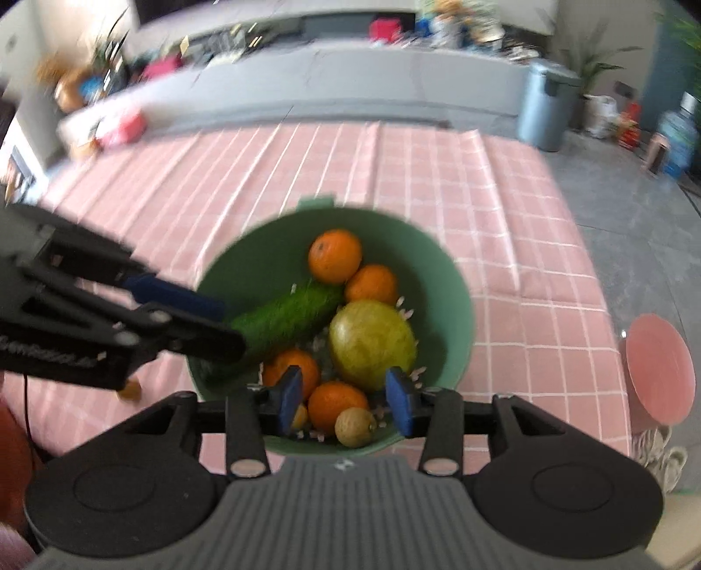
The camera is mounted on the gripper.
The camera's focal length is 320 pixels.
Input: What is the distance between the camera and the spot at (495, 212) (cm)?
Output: Approximately 36.7 cm.
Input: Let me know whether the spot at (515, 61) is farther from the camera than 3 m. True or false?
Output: false
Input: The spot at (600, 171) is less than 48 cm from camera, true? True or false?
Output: false
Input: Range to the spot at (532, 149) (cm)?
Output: That's 46.1 cm.
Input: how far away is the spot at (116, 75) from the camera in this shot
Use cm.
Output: Somewhere near 144.2 cm.
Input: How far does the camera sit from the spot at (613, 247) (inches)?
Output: It's about 33.9 in away.
